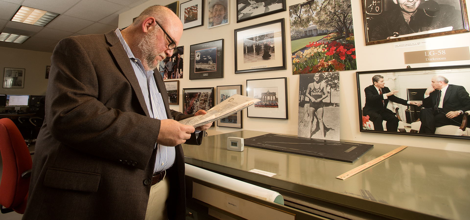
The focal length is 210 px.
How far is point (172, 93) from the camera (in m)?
2.863
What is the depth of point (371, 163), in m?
0.954
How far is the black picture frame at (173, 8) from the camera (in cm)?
279.3
